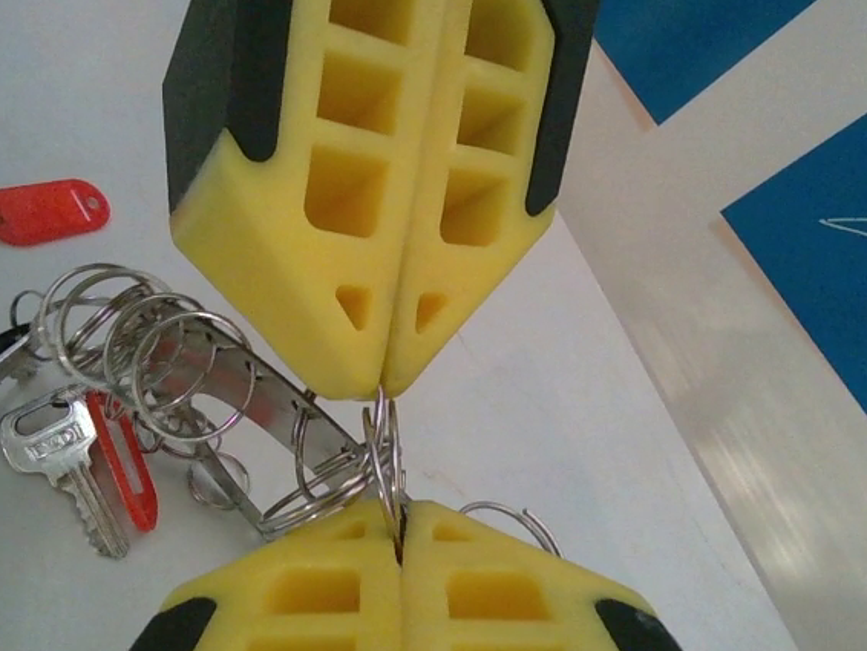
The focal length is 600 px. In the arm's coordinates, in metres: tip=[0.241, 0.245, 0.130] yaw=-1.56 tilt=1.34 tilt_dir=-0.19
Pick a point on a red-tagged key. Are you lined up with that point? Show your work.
Red-tagged key: at (60, 209)
Going straight down, the gripper lands: below the image
Gap right in the image: about -0.072 m
Gap up in the image: about 0.143 m
Image right, in the arm's axes = (cos(yaw), sin(yaw)) = (cos(-1.56), sin(-1.56)) = (0.011, -1.000)
Image up, in the arm's axes = (-sin(yaw), cos(yaw)) = (1.000, 0.011)
Move = gap right * image right + gap up * image up = -0.072 * (0.011, -1.000) + 0.143 * (1.000, 0.011) = (0.142, 0.074) m
New position = tip + move = (0.241, 0.245) + (0.142, 0.074) = (0.383, 0.319) m
Length of the move = sqrt(0.142^2 + 0.074^2) = 0.160 m
Lined up (within 0.02 m)? 0.160 >= 0.02, so no
